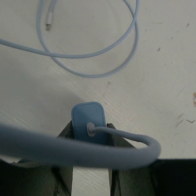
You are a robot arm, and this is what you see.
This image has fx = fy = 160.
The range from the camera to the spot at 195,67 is 241 millimetres.
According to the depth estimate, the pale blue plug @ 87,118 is 128 millimetres from the camera.
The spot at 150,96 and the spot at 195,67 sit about 88 millimetres from each other.
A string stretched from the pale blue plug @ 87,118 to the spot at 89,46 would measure 117 millimetres.
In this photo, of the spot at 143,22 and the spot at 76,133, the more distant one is the spot at 143,22.
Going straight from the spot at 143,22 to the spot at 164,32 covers 35 millimetres.
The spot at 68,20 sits 204 millimetres from the camera.
